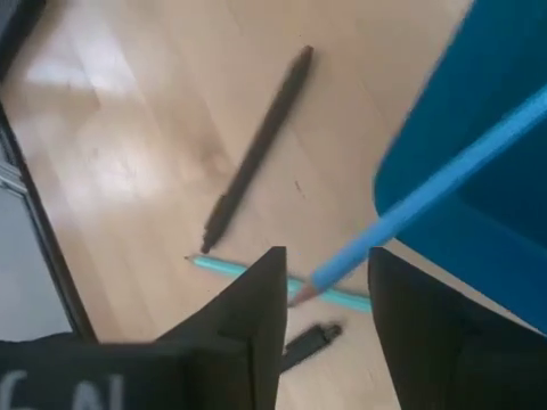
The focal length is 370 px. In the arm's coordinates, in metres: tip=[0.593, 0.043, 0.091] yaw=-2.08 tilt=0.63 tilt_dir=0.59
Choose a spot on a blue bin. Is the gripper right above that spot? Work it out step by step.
Blue bin: at (545, 232)
Where the gripper would land: (420, 226)
Offset right in the image ≈ 0.053 m
Offset up in the image ≈ 0.002 m
Image right, in the arm's axes = (cos(yaw), sin(yaw)) = (cos(-2.08), sin(-2.08)) = (-0.487, -0.873)
Image up, in the arm's axes = (-sin(yaw), cos(yaw)) = (0.873, -0.487)
Move = offset right · image right + offset up · image up = 0.053 · (-0.487, -0.873) + 0.002 · (0.873, -0.487) = (-0.024, -0.047) m
New position = tip + move = (0.593, 0.043) + (-0.024, -0.047) = (0.569, -0.004) m
Distance to move = √((-0.024)² + (-0.047)²) = 0.053 m
Lined up (within 0.02 m)? 0.053 ≥ 0.02, so no
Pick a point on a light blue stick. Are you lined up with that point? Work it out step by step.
Light blue stick: at (344, 300)
Where the gripper would land: (420, 226)
Offset right in the image ≈ -0.043 m
Offset up in the image ≈ -0.047 m
Image right, in the arm's axes = (cos(yaw), sin(yaw)) = (cos(-2.08), sin(-2.08)) = (-0.487, -0.873)
Image up, in the arm's axes = (-sin(yaw), cos(yaw)) = (0.873, -0.487)
Move = offset right · image right + offset up · image up = -0.043 · (-0.487, -0.873) + (-0.047) · (0.873, -0.487) = (-0.020, 0.060) m
New position = tip + move = (0.593, 0.043) + (-0.020, 0.060) = (0.573, 0.103) m
Distance to move = √((-0.020)² + 0.060²) = 0.063 m
Lined up (within 0.02 m)? 0.063 ≥ 0.02, so no
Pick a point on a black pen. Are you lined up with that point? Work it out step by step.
Black pen: at (226, 205)
Where the gripper would land: (420, 226)
Offset right in the image ≈ -0.124 m
Offset up in the image ≈ 0.005 m
Image right, in the arm's axes = (cos(yaw), sin(yaw)) = (cos(-2.08), sin(-2.08)) = (-0.487, -0.873)
Image up, in the arm's axes = (-sin(yaw), cos(yaw)) = (0.873, -0.487)
Move = offset right · image right + offset up · image up = -0.124 · (-0.487, -0.873) + 0.005 · (0.873, -0.487) = (0.065, 0.106) m
New position = tip + move = (0.593, 0.043) + (0.065, 0.106) = (0.658, 0.149) m
Distance to move = √(0.065² + 0.106²) = 0.124 m
Lined up (within 0.02 m)? 0.124 ≥ 0.02, so no
